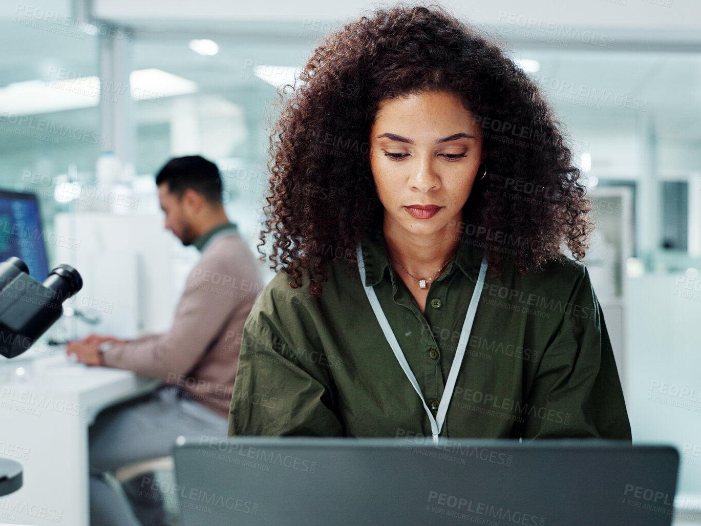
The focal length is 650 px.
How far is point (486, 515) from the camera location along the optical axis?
0.57m

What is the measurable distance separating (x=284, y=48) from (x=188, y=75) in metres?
0.51

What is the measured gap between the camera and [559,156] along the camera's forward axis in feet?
4.34

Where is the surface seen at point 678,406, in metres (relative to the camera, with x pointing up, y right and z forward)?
(-0.69, 1.58, 3.25)

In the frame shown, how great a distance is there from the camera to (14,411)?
71.8 inches

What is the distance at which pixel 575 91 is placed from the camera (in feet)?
10.6

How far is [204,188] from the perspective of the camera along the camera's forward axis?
2.41m

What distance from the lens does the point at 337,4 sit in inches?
110

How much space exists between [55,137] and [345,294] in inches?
90.2

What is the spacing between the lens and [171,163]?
241 centimetres

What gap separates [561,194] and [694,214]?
226 centimetres

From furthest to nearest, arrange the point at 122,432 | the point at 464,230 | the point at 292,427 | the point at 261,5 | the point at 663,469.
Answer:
the point at 261,5 → the point at 122,432 → the point at 464,230 → the point at 292,427 → the point at 663,469

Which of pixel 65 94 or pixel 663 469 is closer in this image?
pixel 663 469

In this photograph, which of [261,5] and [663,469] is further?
[261,5]

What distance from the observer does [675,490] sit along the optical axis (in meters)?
0.58

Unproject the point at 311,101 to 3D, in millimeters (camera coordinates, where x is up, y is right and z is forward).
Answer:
(301, -74, 1207)

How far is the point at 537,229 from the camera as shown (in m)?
1.26

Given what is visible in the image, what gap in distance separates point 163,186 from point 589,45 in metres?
2.01

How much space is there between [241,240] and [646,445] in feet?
6.42

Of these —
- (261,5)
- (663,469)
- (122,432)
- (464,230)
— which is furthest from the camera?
(261,5)

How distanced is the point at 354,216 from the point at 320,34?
1896 mm

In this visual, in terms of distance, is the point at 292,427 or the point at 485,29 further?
the point at 485,29

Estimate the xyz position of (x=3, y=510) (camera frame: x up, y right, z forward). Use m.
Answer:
(-0.71, -0.99, 1.81)
